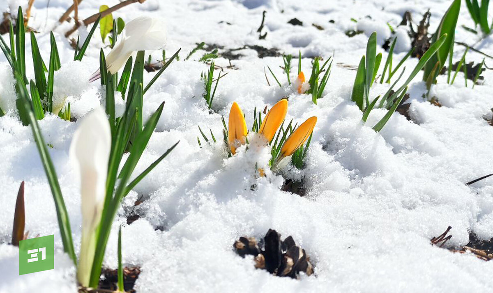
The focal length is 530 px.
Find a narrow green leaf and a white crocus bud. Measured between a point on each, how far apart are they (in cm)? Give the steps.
Narrow green leaf: at (49, 170), depth ≈ 30.2 cm
White crocus bud: at (90, 181), depth ≈ 27.7 cm
Gap across the image ≈ 3.2 cm
Depth gap = 30.2 - 27.7 = 2.5 cm
Straight-line distance = √(gap across the image² + depth gap²) = √(3.2² + 2.5²) = 4.1 cm
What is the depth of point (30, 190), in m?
0.409
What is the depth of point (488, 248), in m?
0.445
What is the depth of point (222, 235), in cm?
40.7
